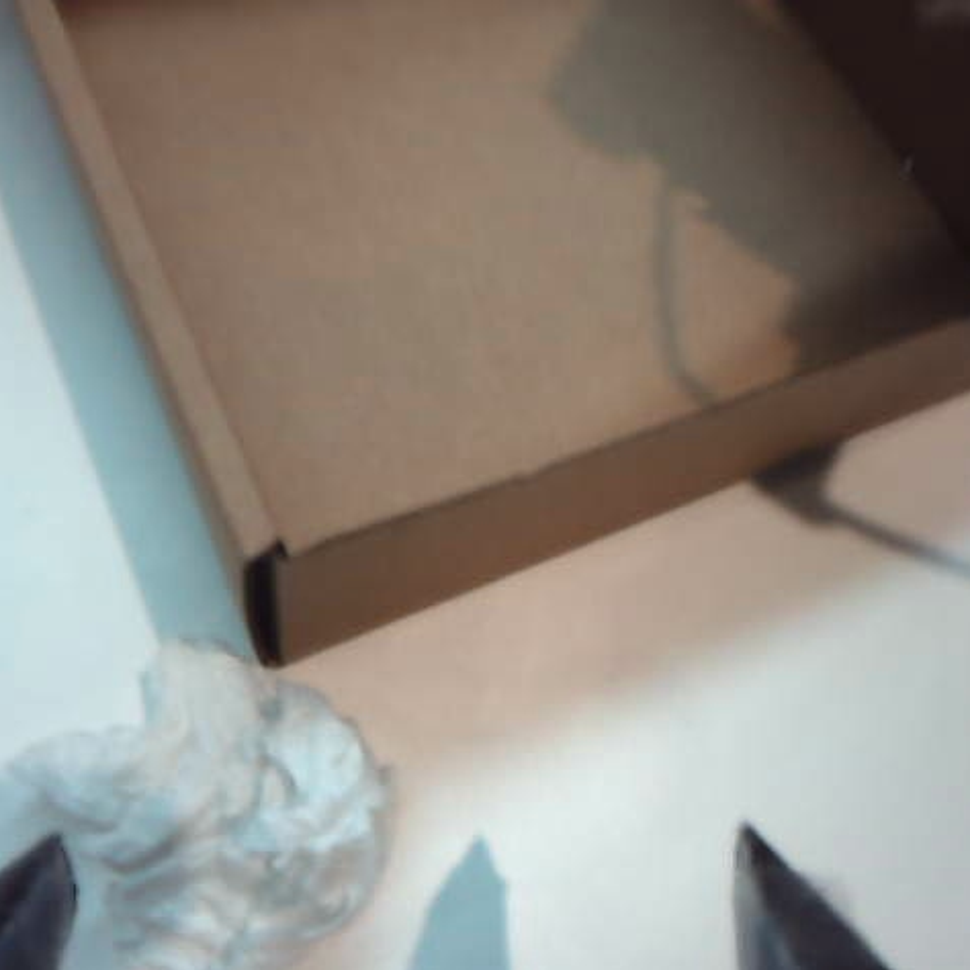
Question: What's nearer the fingertips, the small white scrap or the box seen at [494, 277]?
Answer: The small white scrap

